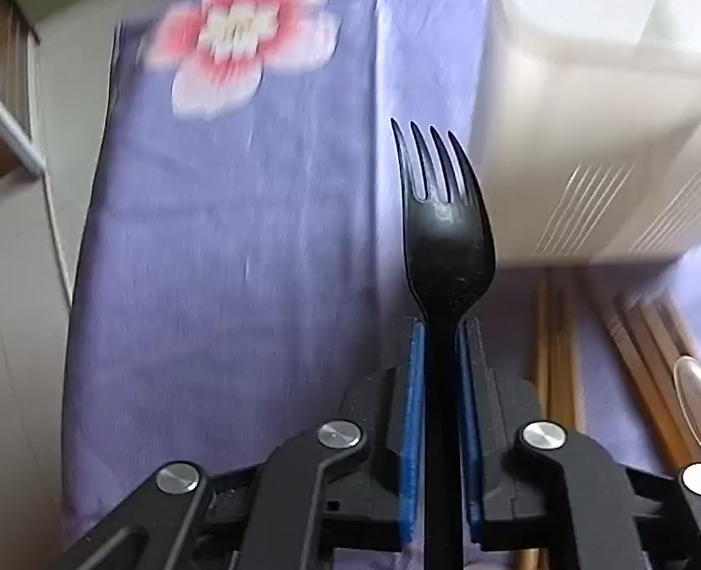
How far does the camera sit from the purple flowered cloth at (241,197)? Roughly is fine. roughly 0.30 m
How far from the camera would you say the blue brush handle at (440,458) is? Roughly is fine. I don't see a blue brush handle.
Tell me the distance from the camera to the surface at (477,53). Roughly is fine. roughly 0.32 m
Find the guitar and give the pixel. I don't see any guitar in this image.
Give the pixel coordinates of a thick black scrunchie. I don't see a thick black scrunchie.
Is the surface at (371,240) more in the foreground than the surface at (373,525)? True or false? false
